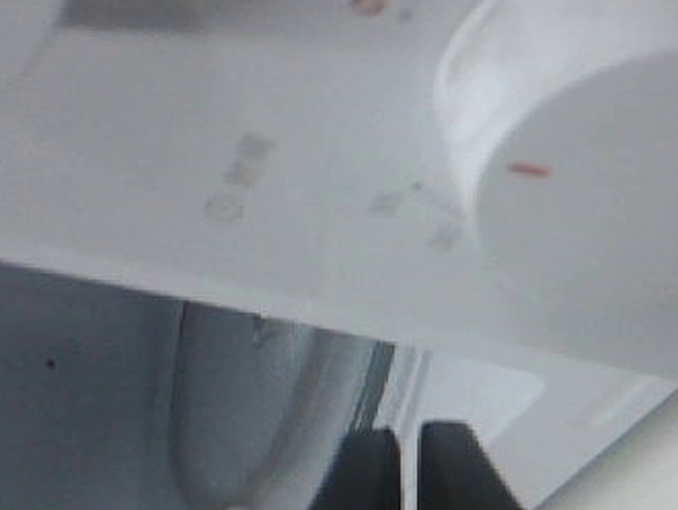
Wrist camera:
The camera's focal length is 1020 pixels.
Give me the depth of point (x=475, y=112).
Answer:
9.5 centimeters
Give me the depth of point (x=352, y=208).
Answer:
11.8 centimeters
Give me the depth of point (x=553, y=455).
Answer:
23.6 centimeters
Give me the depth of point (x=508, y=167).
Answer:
9.3 centimeters
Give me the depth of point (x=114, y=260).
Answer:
12.3 centimeters
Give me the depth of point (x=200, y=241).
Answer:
12.1 centimeters
